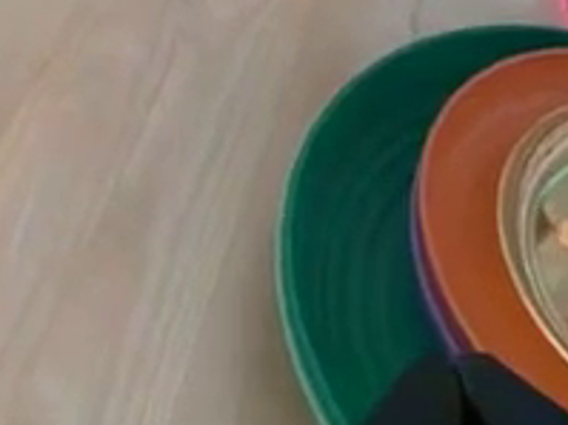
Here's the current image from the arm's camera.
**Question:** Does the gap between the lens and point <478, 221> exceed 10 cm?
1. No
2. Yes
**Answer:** 2.

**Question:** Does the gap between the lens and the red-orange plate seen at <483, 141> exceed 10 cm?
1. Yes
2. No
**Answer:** 1.

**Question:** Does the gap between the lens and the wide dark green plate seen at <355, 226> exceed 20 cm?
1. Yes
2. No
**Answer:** 1.

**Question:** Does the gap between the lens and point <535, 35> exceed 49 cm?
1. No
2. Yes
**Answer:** 1.

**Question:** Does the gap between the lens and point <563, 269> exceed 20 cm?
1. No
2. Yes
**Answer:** 2.

